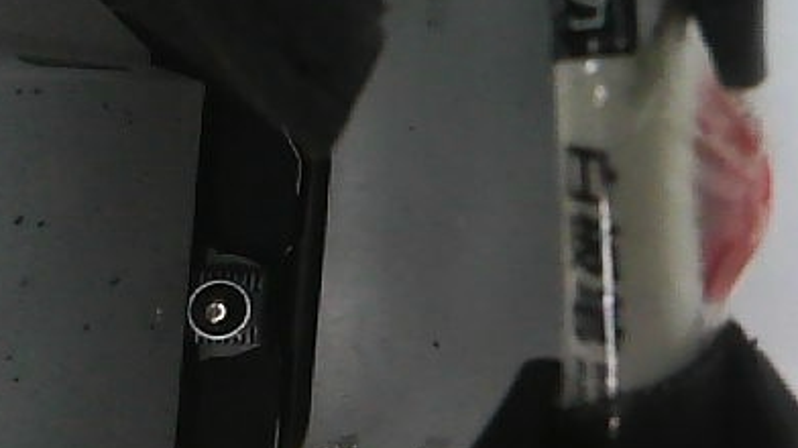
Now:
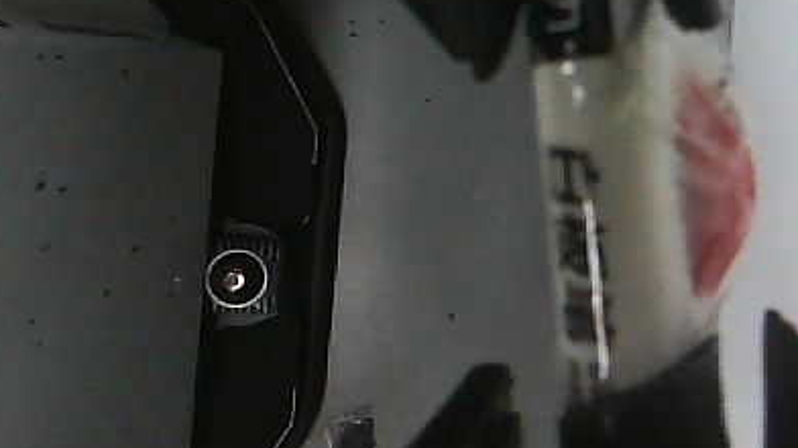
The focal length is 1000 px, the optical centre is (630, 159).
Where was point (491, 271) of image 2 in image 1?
[477, 298]
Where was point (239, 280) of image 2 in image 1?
[221, 311]
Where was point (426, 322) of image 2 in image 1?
[411, 350]
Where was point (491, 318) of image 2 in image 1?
[477, 345]
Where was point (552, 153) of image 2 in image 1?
moved
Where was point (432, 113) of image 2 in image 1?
[416, 139]
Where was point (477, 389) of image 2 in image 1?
on the gripper
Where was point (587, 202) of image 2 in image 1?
moved
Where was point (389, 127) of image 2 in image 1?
[373, 154]
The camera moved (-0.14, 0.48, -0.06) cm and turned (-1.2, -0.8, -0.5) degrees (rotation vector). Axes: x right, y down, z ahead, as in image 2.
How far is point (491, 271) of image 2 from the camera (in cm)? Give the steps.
In image 1: (477, 298)
Lens distortion: small
Corrected for the turn = (477, 298) rotated by (1.2, 0.8, 0.5) degrees = (491, 275)
Disparity in y = 275 - 271 = 4 px, too small to triangulate
Depth: about 107.8 cm
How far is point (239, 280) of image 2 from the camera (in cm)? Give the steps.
In image 1: (221, 311)
Lens distortion: small
Corrected for the turn = (221, 311) rotated by (1.2, 0.8, 0.5) degrees = (237, 285)
Disparity in y = 285 - 280 = 5 px, too small to triangulate
Depth: about 88.0 cm
